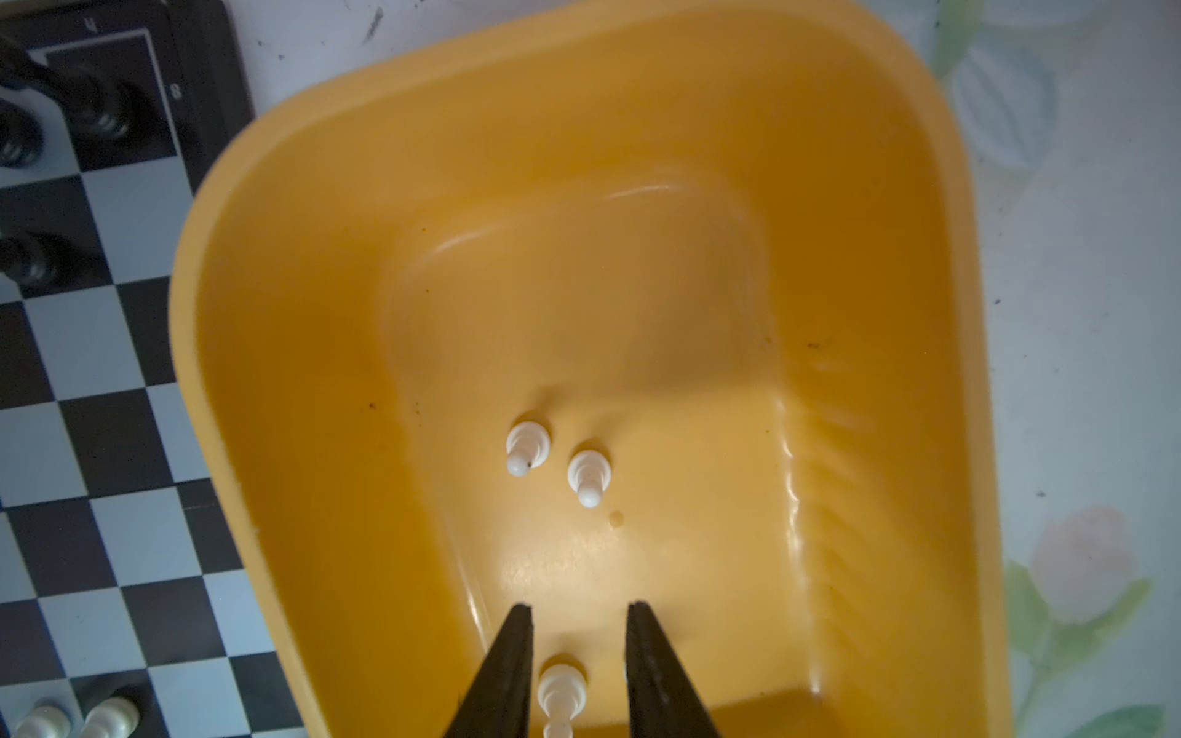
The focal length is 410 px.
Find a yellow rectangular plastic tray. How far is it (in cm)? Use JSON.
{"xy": [256, 320], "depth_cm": 9.8}
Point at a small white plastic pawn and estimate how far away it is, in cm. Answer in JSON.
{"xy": [561, 694], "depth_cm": 16.0}
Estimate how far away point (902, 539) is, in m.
0.112
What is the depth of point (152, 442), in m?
0.142
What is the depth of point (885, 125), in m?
0.082
